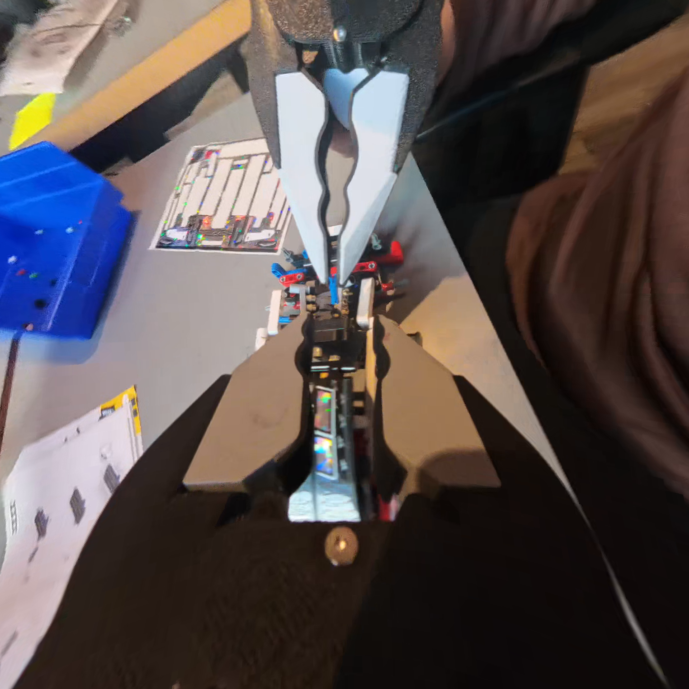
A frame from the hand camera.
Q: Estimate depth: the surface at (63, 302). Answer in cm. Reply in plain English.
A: The surface at (63, 302) has a depth from the camera of 32.2 cm.
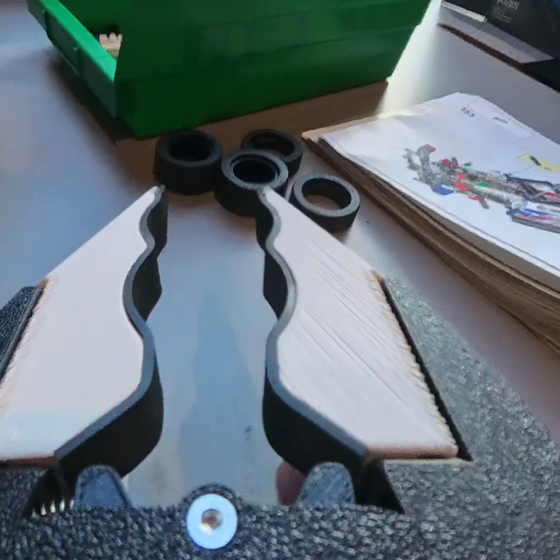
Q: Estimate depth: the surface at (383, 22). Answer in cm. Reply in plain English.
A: The surface at (383, 22) has a depth from the camera of 35.6 cm.
